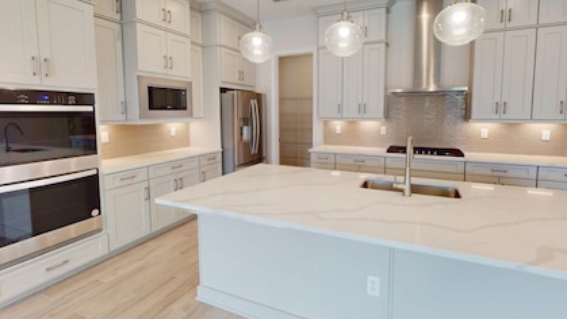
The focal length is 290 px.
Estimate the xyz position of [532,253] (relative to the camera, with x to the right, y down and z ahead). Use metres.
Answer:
(0.94, 0.35, 1.07)

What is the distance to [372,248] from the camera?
1.64 metres

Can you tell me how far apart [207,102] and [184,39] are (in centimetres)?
90

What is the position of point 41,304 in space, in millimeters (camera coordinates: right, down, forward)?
(-1710, 1018, 2324)

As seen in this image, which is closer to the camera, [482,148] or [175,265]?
[175,265]

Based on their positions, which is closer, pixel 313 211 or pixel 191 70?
pixel 313 211

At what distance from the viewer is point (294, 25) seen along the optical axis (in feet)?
14.2

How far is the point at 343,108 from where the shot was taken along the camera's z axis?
395cm

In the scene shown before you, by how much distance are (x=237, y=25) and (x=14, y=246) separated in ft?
11.3

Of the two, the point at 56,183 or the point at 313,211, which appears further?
the point at 56,183

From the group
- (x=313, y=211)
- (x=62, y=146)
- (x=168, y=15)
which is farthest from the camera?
(x=168, y=15)

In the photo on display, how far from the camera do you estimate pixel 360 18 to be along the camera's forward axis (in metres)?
3.65

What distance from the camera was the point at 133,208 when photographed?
304cm

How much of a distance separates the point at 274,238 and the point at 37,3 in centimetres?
240

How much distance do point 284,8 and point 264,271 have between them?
3456 mm

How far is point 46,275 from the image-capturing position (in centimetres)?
243

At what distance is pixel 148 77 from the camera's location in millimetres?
3144

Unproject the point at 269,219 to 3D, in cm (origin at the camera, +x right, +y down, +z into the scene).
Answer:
(-5, 29, 147)

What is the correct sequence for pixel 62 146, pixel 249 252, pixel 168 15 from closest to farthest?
pixel 249 252, pixel 62 146, pixel 168 15

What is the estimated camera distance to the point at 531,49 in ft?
9.51

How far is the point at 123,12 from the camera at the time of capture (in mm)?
2982

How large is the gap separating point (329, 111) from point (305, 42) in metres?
1.18

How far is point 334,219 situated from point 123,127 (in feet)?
9.70
